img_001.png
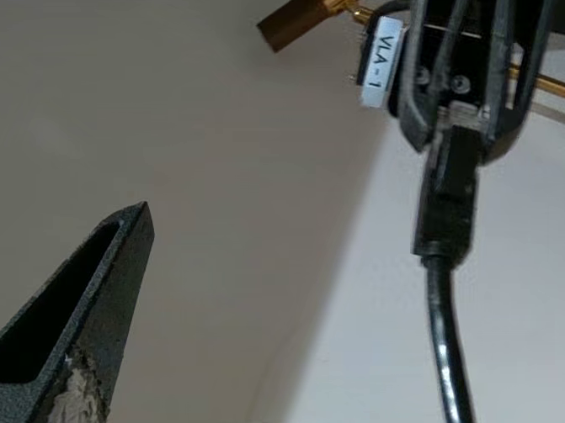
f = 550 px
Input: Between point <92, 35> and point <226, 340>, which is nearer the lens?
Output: point <226, 340>
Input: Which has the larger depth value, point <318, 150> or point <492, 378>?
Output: point <318, 150>
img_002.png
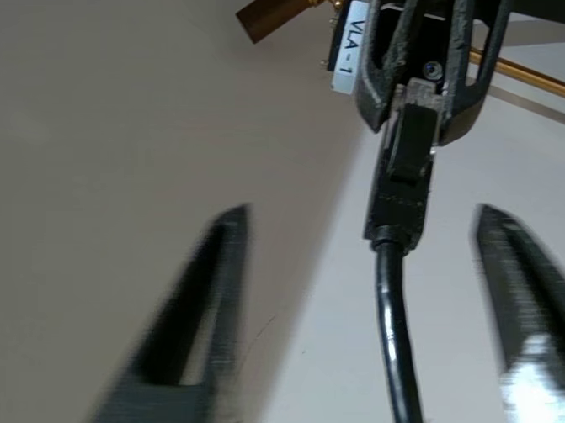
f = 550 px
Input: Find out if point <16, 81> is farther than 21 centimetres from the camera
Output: yes
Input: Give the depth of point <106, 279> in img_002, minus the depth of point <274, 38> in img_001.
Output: -7.7 centimetres
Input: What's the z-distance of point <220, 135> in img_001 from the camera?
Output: 49.5 centimetres
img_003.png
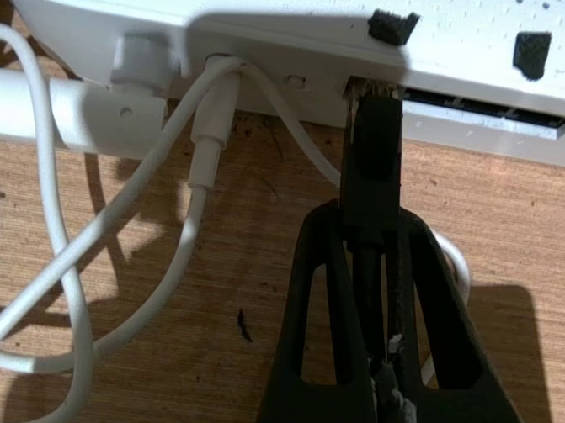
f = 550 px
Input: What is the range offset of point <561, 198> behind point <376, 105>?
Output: 3.4 centimetres
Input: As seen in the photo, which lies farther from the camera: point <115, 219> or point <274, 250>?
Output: point <274, 250>
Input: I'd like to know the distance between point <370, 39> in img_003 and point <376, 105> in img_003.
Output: 1.5 centimetres
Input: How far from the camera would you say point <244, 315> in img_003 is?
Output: 13.4 centimetres
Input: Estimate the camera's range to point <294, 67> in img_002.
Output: 53.3 centimetres
